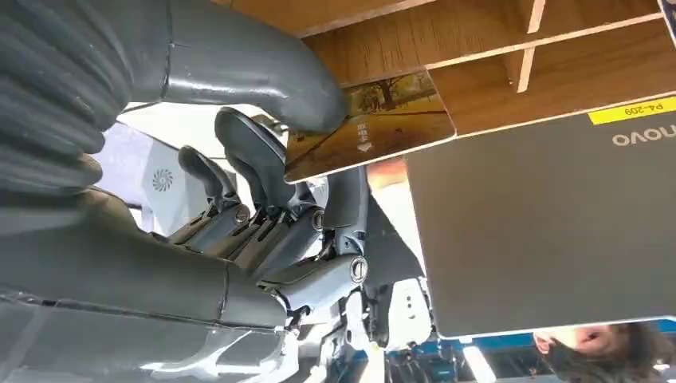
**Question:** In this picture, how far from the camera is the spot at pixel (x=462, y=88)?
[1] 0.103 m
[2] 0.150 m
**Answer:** [2]

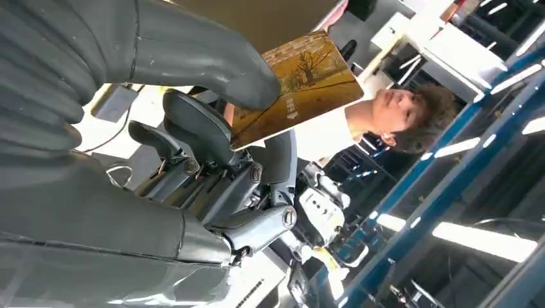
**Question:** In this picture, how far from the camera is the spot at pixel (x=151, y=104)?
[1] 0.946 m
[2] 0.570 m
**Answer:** [2]

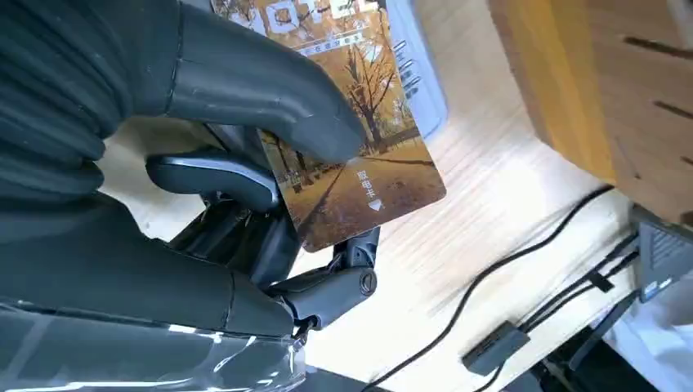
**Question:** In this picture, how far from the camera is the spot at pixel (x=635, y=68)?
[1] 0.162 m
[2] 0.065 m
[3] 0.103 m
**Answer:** [1]

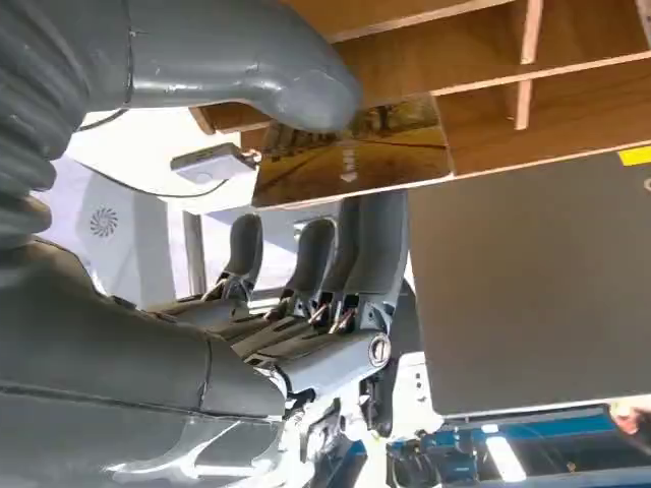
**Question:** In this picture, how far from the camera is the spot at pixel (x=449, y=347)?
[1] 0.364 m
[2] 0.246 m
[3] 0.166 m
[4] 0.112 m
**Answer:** [2]

